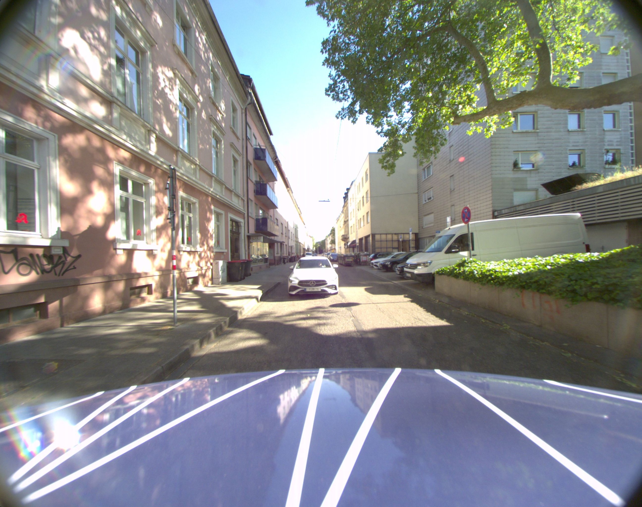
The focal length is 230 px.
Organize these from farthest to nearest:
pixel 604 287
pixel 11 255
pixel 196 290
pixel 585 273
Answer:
pixel 196 290
pixel 585 273
pixel 604 287
pixel 11 255

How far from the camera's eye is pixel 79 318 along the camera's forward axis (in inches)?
180

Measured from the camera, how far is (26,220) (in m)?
4.05

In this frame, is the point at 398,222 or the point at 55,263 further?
the point at 398,222

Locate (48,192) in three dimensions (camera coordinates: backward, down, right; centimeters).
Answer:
(-413, -115, -501)

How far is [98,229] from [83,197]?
2.30 feet

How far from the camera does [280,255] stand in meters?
28.3

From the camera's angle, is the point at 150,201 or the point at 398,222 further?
the point at 398,222

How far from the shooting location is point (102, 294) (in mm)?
5079

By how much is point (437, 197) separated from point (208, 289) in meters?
23.2

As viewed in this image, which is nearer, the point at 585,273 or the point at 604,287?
the point at 604,287

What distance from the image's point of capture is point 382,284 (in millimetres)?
11989

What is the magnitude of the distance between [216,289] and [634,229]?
1818cm

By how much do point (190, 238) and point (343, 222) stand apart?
170 ft

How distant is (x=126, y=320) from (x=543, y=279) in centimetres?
916

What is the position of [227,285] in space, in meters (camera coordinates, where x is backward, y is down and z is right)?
(-10.82, 1.43, -4.52)

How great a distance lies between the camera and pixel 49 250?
408 cm

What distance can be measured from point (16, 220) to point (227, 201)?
8.46 metres

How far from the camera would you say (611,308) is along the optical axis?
10.6 feet

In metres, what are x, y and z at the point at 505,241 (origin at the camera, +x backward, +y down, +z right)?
(-8.68, -0.54, 7.06)

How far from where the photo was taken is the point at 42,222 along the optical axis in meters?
4.08

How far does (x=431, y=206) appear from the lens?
2486cm

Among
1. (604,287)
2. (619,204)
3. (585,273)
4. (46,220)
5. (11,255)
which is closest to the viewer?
(11,255)
